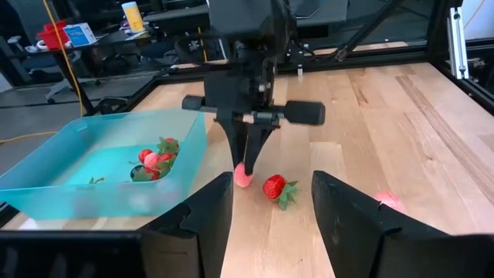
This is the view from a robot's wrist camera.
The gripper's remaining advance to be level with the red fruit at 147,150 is 29 cm.
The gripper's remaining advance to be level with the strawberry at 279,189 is 17 cm.
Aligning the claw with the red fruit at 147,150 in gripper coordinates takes 18 cm left and 10 cm down.
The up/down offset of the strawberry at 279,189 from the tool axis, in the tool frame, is 10 cm down.
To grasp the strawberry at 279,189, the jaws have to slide right.
